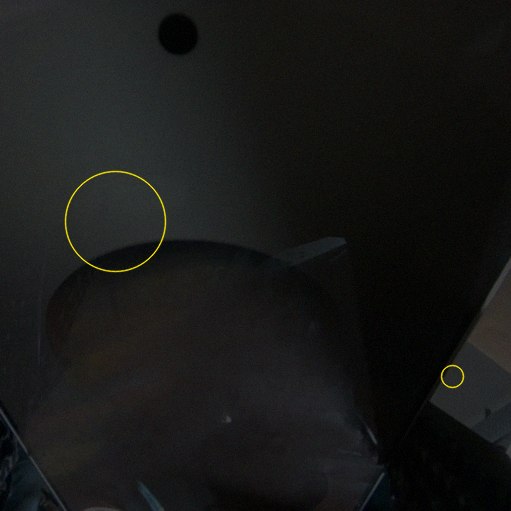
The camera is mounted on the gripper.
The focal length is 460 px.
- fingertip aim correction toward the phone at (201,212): 0.1cm to the right, 4.8cm up
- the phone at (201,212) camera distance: 7.0cm
